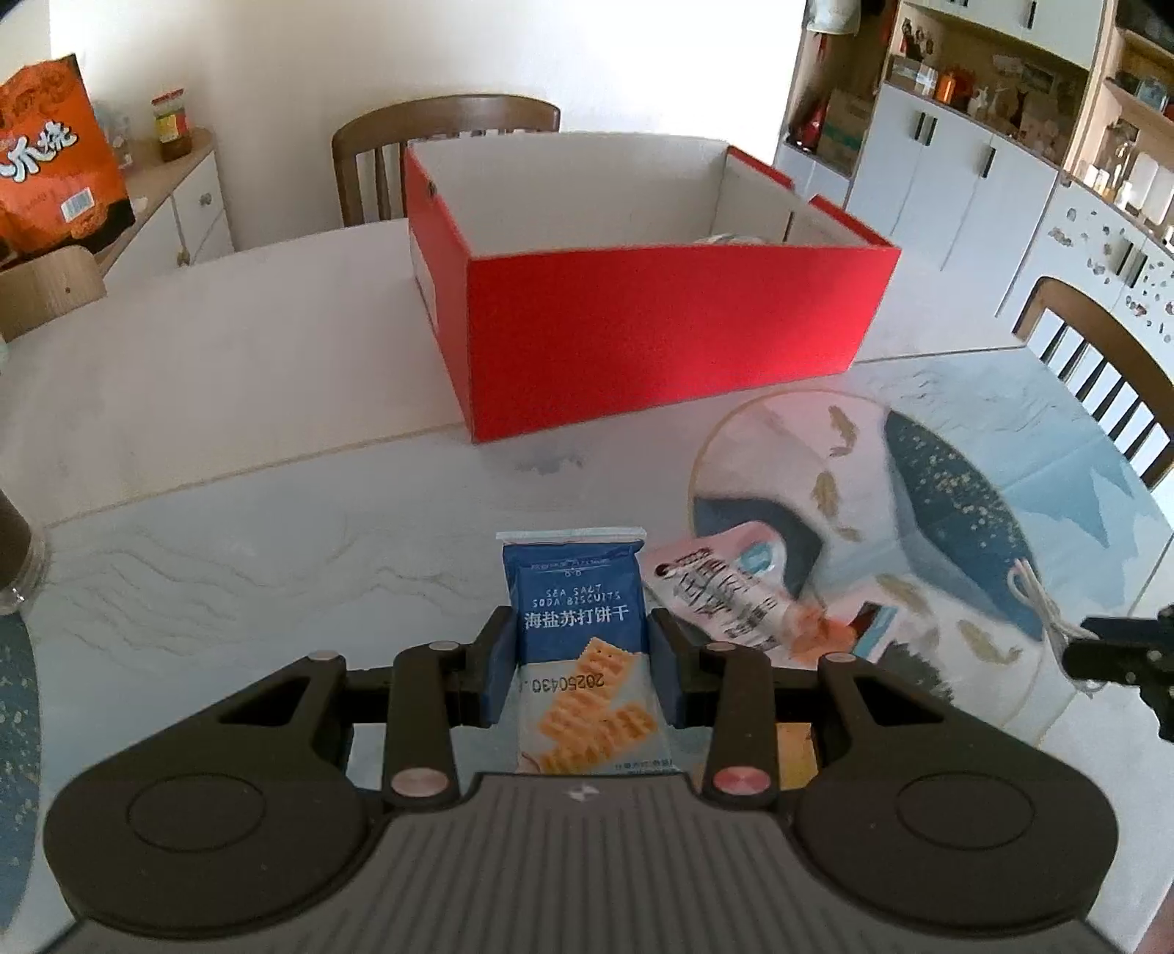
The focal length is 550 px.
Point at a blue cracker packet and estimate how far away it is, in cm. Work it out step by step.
Location: (577, 588)
Endpoints: (511, 598), (642, 590)
Size in pixels = √((642 - 511)² + (598 - 590)²) = 131 px
Real size ≈ 3.7 cm
Distance from the camera = focal length · real size / size in pixels = 550 · 3.7 / 131 = 15.5 cm
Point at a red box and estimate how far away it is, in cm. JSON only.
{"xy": [577, 289], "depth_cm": 23.2}
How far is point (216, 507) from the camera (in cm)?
24.4
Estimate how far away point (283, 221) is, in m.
0.929
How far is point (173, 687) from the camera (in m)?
0.180
